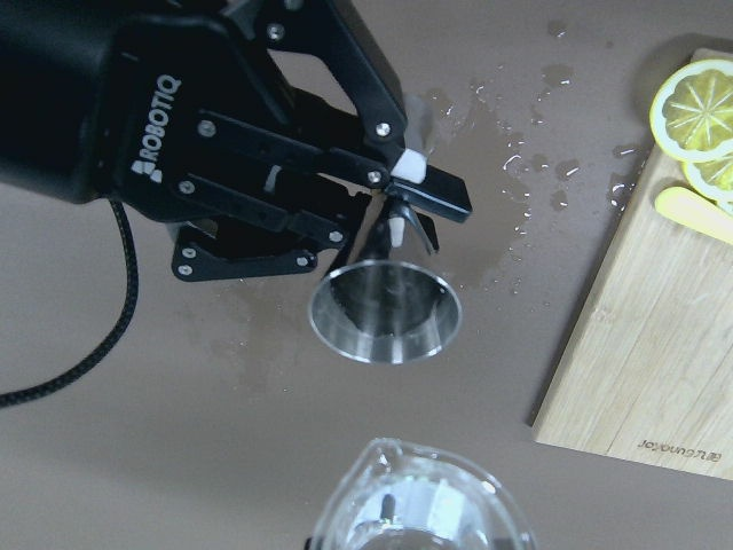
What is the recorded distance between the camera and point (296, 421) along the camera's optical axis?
0.520 metres

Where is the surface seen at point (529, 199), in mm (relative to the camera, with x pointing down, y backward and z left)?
(-53, -379, -116)

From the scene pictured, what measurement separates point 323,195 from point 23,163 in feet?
0.330

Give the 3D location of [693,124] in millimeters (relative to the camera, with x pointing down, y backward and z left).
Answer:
(-90, -317, -196)

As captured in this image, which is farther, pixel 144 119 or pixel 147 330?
pixel 147 330

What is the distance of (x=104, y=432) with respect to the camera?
1.855 feet

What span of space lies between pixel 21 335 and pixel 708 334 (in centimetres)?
60.1

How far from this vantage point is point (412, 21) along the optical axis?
1.087ft

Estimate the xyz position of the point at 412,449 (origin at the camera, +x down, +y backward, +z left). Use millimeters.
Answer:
(171, -514, -44)

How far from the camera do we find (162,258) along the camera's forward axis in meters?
0.444

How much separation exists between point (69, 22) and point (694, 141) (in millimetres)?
332

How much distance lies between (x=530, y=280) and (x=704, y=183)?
13.1cm

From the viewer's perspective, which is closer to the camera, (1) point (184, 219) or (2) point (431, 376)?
(1) point (184, 219)

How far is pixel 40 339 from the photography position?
0.509 meters

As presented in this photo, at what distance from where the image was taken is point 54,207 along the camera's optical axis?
17.06 inches

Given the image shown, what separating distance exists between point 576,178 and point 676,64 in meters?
0.088

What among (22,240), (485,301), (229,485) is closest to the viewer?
(485,301)

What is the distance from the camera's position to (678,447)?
453 mm

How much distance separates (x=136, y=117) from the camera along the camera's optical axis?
16.9 cm

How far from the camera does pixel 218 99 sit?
166mm

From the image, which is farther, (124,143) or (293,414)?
(293,414)

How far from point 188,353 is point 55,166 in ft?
1.178

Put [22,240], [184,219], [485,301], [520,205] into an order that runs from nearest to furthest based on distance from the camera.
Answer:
[184,219] → [520,205] → [485,301] → [22,240]
